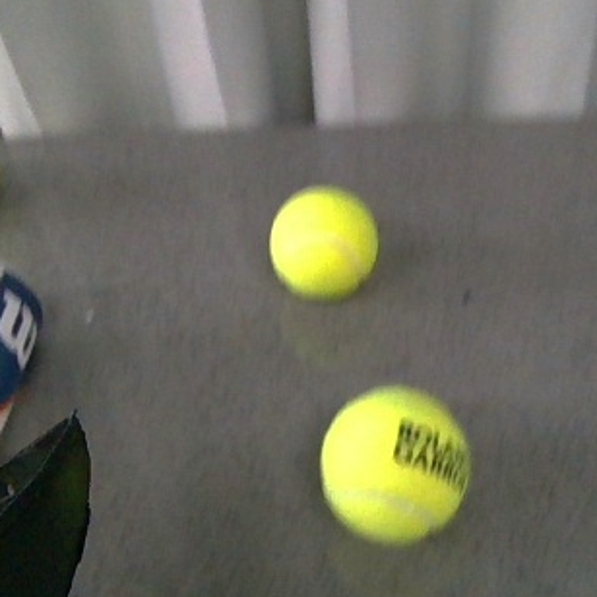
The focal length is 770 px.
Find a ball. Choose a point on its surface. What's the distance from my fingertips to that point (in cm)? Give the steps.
Where the fingertips would meet: at (395, 444), depth ≈ 10.0 cm
Ball: at (396, 456), depth ≈ 33.4 cm
Ahead = object depth - fingertip depth = 33.4 - 10.0 = 23.4 cm
Right of the fingertips ≈ 1.9 cm
Down from the fingertips ≈ 5.8 cm
Distance = √(ahead² + right² + down²) = √(23.4² + 1.9² + 5.8²) = 24.2 cm
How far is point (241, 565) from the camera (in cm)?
36.1
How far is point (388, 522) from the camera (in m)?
0.336
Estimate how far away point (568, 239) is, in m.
0.535
